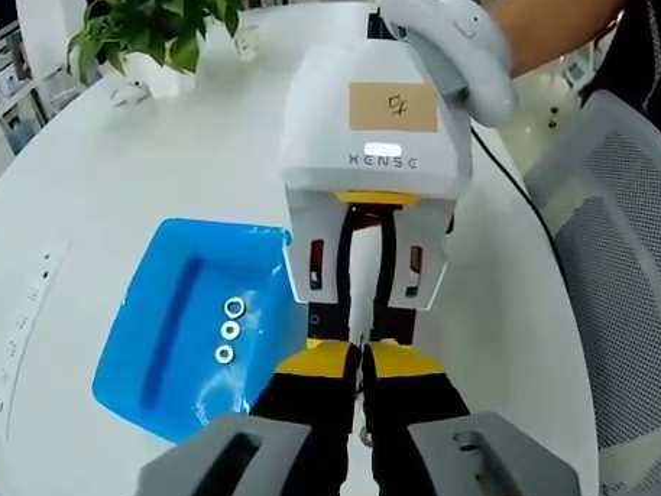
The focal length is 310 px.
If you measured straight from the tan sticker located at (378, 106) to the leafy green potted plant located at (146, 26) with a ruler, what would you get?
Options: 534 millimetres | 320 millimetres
534 millimetres
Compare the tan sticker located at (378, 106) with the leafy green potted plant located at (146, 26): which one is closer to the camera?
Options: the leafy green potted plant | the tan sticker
the tan sticker
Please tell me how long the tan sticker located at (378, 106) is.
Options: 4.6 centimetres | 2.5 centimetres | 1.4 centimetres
2.5 centimetres
